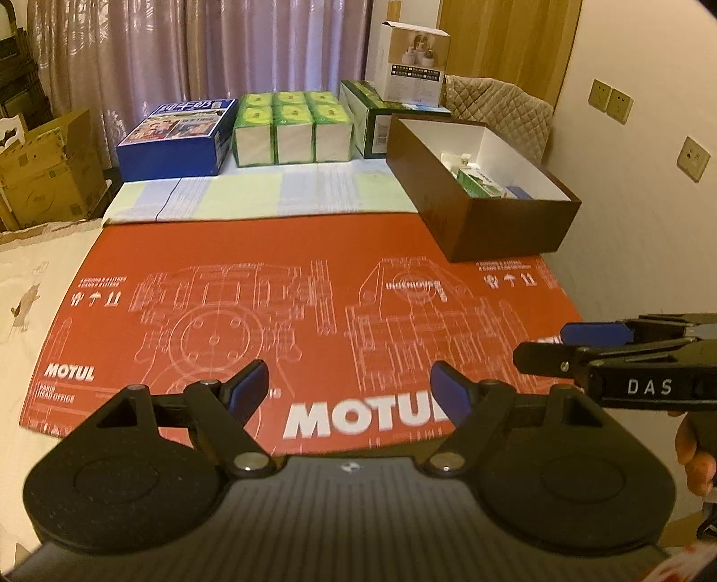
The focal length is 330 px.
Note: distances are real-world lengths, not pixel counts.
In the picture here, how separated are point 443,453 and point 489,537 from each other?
0.081 feet

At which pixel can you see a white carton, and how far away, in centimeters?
(412, 67), 60.0 centimeters

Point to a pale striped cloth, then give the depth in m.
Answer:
[269,193], 0.583 m

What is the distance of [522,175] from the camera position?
23.63 inches

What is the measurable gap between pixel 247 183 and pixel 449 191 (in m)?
0.376

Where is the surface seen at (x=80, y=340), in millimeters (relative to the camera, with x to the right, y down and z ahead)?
(-351, 72, 326)

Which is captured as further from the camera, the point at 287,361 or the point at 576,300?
the point at 576,300

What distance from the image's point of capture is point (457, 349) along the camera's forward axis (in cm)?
38.2

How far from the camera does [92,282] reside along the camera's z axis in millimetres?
396

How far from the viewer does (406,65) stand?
59.5cm

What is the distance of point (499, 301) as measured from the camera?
44.5cm

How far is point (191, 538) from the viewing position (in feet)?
0.122

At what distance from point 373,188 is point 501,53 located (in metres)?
0.661

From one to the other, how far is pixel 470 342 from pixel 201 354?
31.9cm

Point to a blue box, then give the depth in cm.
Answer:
(175, 134), 55.5 cm

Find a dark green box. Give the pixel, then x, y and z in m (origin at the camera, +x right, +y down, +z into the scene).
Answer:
(372, 112), at (0.045, -0.360, 0.633)

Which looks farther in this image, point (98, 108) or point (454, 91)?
point (98, 108)

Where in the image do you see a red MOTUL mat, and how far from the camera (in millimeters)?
[278,296], 419 millimeters

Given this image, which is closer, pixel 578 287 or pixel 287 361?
pixel 287 361

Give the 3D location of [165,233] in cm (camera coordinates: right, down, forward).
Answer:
(-30.5, -8.5, 48.7)

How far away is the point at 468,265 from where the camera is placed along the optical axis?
1.615ft

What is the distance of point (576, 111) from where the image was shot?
2.657ft
